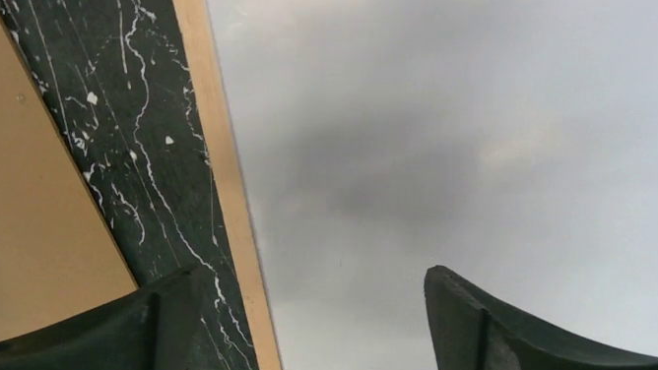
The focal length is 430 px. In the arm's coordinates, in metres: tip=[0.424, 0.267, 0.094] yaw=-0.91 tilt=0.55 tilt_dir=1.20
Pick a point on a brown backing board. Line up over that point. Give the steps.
Brown backing board: pixel (19, 261)
Spot straight below the gripper: (361, 203)
Offset right in the picture ≈ -0.245 m
Offset up in the picture ≈ -0.067 m
Picture right, in the arm's axes = (cos(yaw), sin(yaw)) = (cos(-0.91), sin(-0.91)) = (0.614, -0.790)
Picture up, in the arm's axes = (-sin(yaw), cos(yaw)) = (0.790, 0.614)
Move = offset right · picture right + offset up · picture up = -0.245 · (0.614, -0.790) + (-0.067) · (0.790, 0.614) = (-0.203, 0.152) m
Goal = tip + move = (0.424, 0.267) + (-0.203, 0.152) = (0.221, 0.419) m
Distance to move = √((-0.203)² + 0.152²) = 0.254 m
Lined up before the move (within 0.02 m)? 0.254 ≥ 0.02, so no
